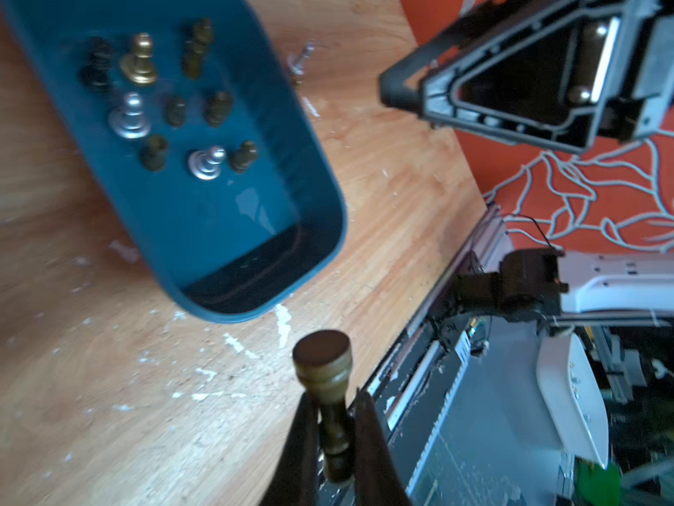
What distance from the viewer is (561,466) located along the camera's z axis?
0.628 meters

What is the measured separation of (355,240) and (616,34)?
0.886 feet

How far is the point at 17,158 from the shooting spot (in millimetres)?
178

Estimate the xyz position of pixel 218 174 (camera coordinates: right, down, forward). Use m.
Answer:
(-0.110, -0.068, 0.259)

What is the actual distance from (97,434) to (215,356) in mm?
80

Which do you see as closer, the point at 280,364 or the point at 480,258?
the point at 280,364

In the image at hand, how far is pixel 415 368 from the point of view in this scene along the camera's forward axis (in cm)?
39.3

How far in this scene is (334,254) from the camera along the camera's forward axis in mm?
246

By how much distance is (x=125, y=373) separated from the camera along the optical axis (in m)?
0.195

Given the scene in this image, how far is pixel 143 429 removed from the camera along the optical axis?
19.6 centimetres

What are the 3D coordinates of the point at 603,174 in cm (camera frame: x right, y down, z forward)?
(52.5, -14.6, 56.2)

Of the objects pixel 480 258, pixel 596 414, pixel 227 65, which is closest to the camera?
pixel 227 65

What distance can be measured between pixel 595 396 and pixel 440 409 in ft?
1.852

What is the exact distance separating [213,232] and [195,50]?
0.474 ft

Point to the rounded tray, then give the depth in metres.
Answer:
(230, 224), 0.257 metres

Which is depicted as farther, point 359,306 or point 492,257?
point 492,257

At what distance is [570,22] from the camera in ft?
0.398

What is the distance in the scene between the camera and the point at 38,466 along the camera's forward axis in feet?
0.536
